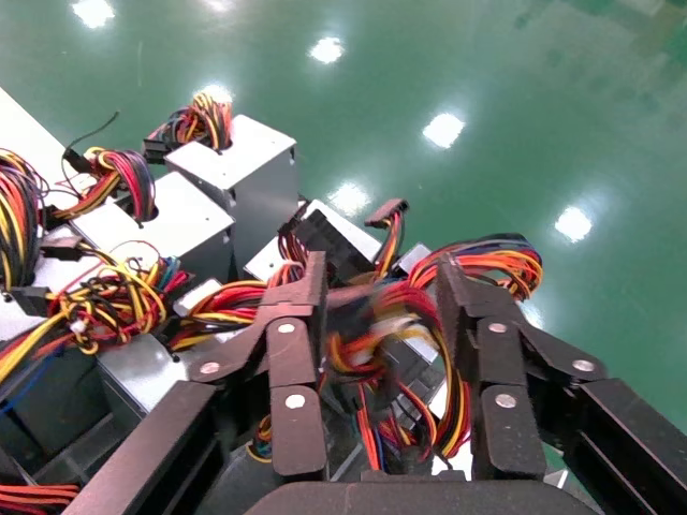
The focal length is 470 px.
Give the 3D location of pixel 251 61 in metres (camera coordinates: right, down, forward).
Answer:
(-0.407, -0.871, 2.091)

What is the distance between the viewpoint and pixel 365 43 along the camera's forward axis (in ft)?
7.86

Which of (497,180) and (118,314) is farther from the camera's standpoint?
(497,180)

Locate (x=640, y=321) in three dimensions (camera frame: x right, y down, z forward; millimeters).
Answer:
(1060, 228, 1640)

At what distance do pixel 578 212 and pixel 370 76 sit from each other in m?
1.12

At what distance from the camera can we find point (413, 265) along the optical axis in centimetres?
32.7

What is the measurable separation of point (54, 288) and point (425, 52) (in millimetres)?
2553

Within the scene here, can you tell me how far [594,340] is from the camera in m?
1.55

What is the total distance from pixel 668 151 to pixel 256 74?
2.13 meters

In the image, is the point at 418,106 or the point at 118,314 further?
the point at 418,106

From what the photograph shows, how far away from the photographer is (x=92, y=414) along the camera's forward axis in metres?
0.30

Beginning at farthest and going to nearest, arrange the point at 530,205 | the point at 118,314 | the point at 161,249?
the point at 530,205 > the point at 161,249 > the point at 118,314

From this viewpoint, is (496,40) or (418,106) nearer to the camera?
(418,106)

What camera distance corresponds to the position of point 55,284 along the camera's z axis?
9.76 inches

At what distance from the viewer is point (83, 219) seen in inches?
11.56

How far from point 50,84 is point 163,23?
620 millimetres

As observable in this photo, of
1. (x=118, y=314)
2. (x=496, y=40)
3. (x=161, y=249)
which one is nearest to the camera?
(x=118, y=314)

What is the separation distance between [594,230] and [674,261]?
363mm

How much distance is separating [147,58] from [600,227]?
1.99 metres

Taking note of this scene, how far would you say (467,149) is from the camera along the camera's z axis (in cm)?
203.3

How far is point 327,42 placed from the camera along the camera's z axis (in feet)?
7.62

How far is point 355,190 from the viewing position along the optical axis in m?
1.76

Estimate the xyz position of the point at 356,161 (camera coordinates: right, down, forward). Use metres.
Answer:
(0.053, -0.379, 1.855)
